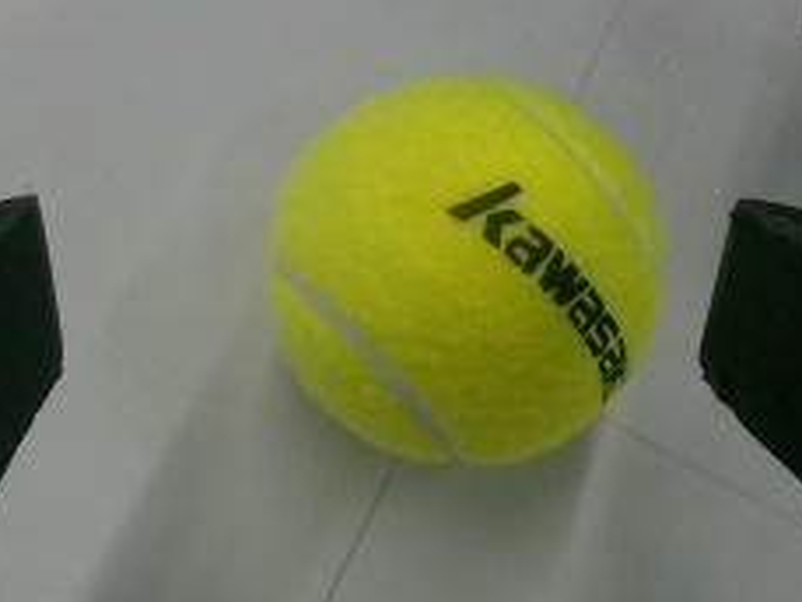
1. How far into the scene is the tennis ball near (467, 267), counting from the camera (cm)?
10.4 centimeters
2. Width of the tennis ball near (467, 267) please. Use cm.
6.0 centimeters
